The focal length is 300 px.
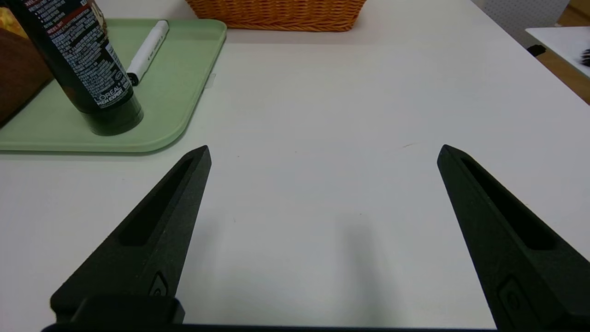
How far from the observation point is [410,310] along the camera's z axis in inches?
6.44

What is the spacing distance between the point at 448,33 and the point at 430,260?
377 millimetres

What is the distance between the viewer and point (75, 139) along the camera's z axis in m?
0.260

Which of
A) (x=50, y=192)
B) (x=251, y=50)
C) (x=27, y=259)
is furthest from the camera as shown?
(x=251, y=50)

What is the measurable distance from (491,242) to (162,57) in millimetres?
391

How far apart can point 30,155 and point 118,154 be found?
0.074 meters

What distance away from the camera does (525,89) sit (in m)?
0.327

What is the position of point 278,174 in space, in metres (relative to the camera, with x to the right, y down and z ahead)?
(-0.015, 0.003, 0.234)

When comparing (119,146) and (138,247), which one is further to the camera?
(119,146)

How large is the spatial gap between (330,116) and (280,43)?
172 millimetres

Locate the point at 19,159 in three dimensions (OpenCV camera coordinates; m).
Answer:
(-0.230, -0.009, 0.245)

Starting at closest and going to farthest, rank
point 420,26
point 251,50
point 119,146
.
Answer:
point 119,146 < point 251,50 < point 420,26

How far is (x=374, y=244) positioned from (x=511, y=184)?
0.127 meters

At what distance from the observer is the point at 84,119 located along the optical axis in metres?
0.256

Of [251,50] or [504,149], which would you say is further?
[251,50]

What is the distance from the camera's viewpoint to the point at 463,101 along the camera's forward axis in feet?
1.009

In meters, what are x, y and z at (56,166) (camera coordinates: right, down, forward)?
(-0.194, -0.003, 0.240)

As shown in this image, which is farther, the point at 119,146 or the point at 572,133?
the point at 572,133

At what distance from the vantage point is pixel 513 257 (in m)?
0.079

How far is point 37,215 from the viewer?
20.7 centimetres

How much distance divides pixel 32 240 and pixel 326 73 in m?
0.299

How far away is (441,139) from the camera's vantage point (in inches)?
10.42

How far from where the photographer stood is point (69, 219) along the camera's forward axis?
0.671 feet
